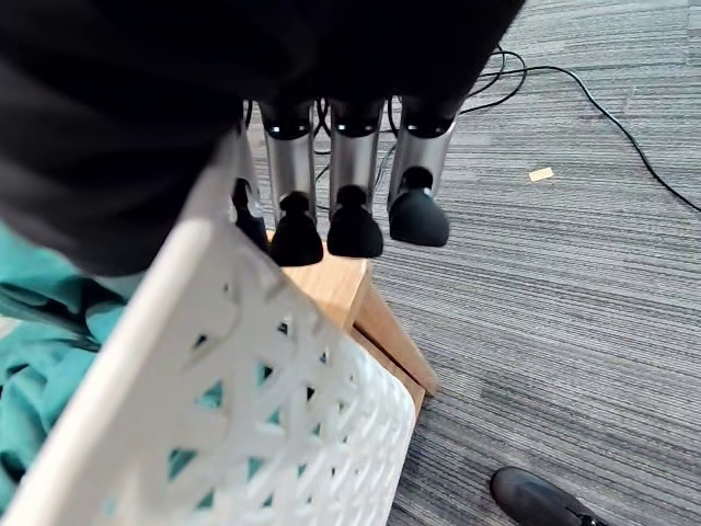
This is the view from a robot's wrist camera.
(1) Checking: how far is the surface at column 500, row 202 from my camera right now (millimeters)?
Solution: 675 millimeters
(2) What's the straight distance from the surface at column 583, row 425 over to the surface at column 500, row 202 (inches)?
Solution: 16.1 inches
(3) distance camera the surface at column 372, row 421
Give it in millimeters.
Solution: 179 millimeters
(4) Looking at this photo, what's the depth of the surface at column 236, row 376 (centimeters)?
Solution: 8.7 centimeters
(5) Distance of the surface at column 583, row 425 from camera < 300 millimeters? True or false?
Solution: false
